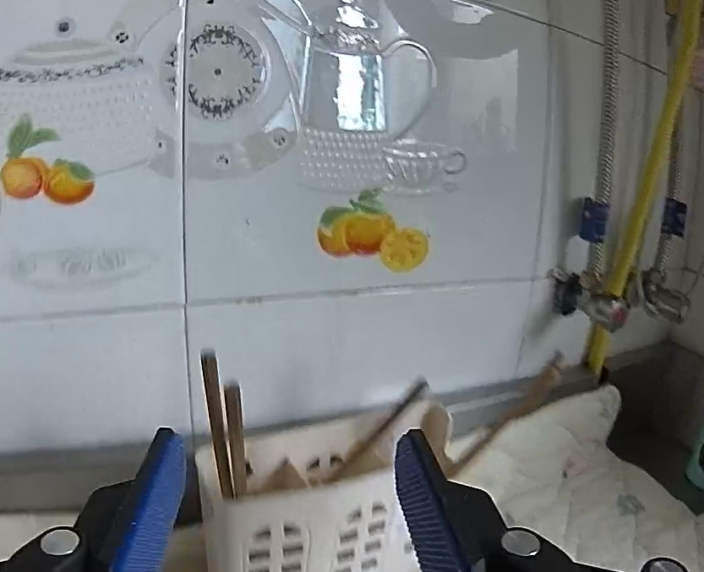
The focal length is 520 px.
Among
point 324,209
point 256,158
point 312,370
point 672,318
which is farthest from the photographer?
point 672,318

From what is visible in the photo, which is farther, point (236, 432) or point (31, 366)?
point (31, 366)

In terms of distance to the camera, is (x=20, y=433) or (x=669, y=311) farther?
(x=669, y=311)

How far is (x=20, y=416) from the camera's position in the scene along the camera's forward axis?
1.053 feet

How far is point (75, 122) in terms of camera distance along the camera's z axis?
29.0 cm

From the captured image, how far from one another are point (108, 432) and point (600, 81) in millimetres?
569

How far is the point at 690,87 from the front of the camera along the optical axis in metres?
0.556

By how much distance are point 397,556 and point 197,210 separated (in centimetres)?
29.3

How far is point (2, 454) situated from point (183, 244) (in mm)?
219

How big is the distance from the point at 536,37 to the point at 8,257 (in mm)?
475

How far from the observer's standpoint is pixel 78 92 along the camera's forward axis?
28.5 centimetres

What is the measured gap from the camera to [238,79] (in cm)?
33.0

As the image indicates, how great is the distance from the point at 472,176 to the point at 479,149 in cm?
2.4

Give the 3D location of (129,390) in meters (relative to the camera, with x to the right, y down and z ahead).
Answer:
(-0.164, 0.077, 0.355)

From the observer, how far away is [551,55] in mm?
439

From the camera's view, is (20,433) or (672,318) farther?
(672,318)

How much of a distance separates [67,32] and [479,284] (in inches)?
15.47

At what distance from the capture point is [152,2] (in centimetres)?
28.9

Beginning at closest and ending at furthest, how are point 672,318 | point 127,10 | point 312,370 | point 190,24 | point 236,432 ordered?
point 236,432
point 127,10
point 190,24
point 312,370
point 672,318

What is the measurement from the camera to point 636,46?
49.0cm

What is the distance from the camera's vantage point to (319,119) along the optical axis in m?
0.363

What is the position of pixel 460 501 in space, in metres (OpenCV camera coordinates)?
(0.022, 0.041, 0.093)

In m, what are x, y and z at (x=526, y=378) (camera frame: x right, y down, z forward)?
(0.190, 0.096, 0.534)
